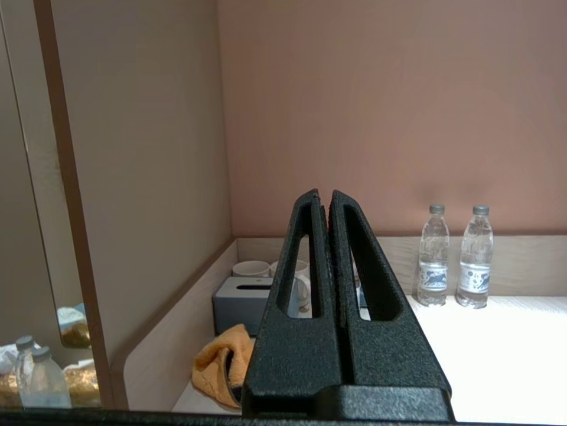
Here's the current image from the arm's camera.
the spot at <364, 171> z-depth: 35.3in
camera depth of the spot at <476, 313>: 32.6in
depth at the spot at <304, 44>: 33.1in
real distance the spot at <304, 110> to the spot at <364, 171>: 7.8in
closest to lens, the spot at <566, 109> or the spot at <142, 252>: The spot at <142, 252>
